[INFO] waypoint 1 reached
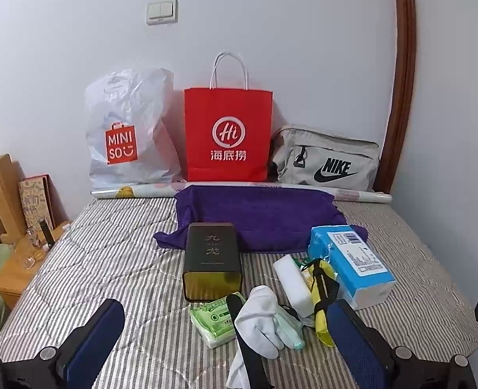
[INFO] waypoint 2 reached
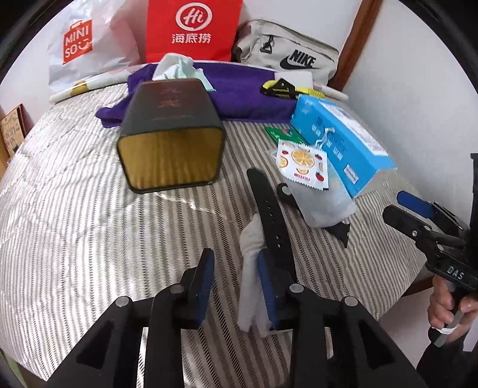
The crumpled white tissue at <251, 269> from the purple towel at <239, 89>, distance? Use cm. 31.5
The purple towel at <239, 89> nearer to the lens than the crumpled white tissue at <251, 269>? No
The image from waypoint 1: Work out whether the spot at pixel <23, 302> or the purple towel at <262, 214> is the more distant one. purple towel at <262, 214>
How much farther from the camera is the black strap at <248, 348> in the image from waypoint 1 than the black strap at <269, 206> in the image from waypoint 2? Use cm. 8.9
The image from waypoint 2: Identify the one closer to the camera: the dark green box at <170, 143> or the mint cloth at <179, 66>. dark green box
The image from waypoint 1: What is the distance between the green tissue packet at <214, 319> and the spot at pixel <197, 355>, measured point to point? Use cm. 5.2
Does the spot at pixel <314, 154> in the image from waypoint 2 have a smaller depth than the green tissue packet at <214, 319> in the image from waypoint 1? Yes
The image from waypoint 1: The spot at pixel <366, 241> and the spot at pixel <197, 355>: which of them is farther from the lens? spot at pixel <366, 241>
